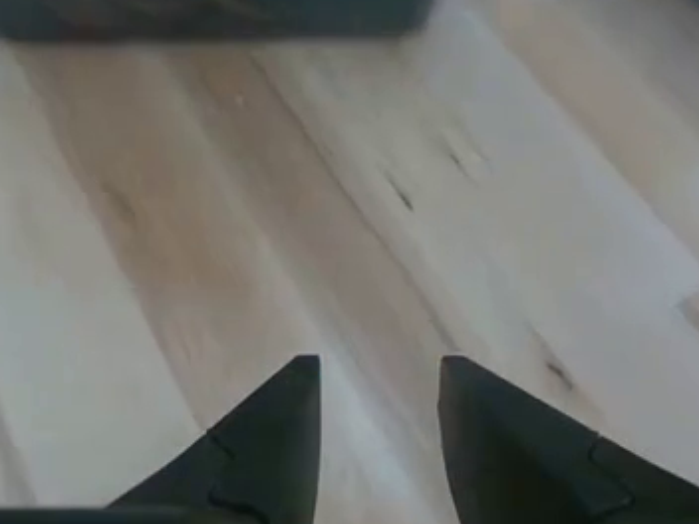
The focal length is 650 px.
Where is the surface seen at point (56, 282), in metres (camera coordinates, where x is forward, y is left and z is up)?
(0.186, 0.086, -0.006)

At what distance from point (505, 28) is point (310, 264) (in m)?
0.142

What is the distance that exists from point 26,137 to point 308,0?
109 mm

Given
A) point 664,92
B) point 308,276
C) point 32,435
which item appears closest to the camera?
point 32,435

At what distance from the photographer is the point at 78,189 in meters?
0.202

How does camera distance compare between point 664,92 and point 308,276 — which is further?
point 664,92

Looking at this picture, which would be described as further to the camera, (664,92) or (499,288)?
(664,92)

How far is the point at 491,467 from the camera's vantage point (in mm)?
83

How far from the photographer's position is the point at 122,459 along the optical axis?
6.53 inches

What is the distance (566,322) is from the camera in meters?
0.210

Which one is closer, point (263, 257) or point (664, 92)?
point (263, 257)

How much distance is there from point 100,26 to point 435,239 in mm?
141

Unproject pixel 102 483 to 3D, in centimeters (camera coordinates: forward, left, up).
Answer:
(16.2, 6.4, -5.7)

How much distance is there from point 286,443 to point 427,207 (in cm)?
15.8

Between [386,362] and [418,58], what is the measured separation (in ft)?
0.417

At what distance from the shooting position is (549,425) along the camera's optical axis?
0.079 meters

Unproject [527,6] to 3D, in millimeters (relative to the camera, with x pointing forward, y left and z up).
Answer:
(281, -76, 110)

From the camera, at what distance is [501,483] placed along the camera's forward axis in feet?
0.261

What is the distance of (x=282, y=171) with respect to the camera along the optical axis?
21.9 centimetres

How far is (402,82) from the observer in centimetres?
24.8

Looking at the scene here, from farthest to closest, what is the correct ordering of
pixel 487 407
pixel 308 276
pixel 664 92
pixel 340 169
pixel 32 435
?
pixel 664 92 → pixel 340 169 → pixel 308 276 → pixel 32 435 → pixel 487 407

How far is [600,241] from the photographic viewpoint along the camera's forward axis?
0.228 m
